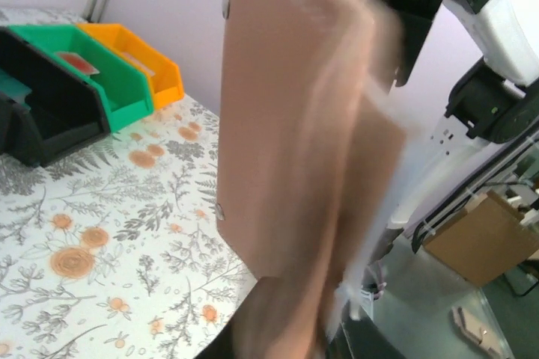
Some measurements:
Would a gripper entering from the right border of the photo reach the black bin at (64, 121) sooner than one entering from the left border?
No.
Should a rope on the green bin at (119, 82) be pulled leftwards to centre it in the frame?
No.
